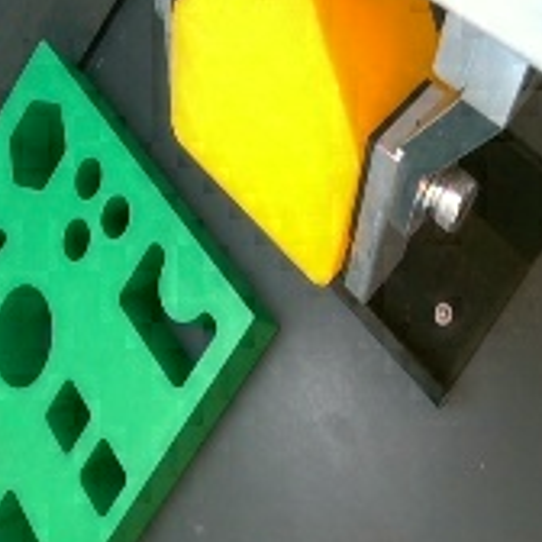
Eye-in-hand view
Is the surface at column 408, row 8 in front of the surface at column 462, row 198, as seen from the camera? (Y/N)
N
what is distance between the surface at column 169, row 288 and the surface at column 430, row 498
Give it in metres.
0.177 m
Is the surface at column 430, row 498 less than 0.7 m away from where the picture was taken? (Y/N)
Y
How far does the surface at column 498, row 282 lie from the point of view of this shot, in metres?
0.287 m
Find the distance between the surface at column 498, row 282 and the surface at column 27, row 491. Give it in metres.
0.303 m
